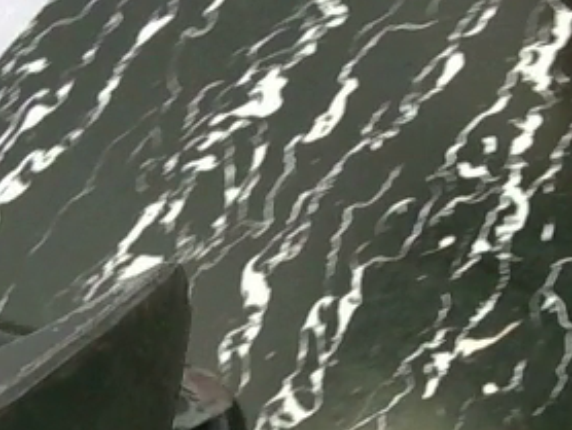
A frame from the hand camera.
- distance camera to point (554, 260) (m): 0.442
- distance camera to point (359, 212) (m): 0.502
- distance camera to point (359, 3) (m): 0.570
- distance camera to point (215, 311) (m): 0.513
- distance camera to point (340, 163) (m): 0.521
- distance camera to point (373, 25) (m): 0.557
